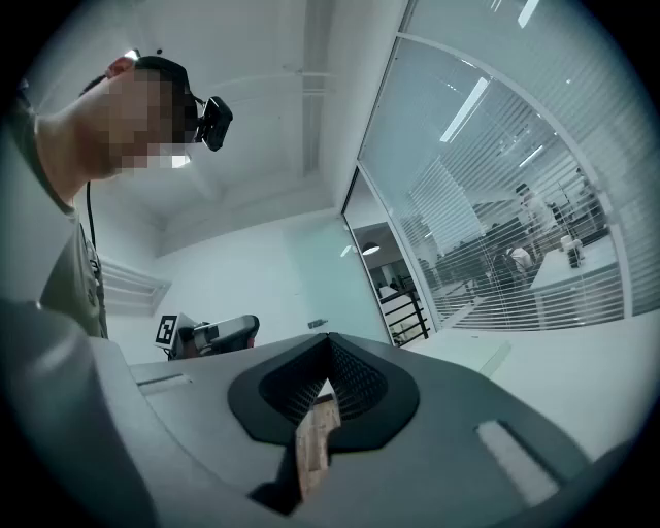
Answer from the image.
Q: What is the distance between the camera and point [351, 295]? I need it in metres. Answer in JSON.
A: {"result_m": 1.89}
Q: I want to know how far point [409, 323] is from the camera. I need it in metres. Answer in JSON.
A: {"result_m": 2.32}
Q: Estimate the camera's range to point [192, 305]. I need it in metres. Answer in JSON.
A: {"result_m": 1.62}
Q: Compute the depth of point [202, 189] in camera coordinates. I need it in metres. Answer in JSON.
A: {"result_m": 1.86}
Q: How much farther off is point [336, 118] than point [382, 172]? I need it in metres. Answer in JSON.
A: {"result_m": 0.26}
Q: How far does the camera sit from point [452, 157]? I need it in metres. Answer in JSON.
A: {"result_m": 0.56}
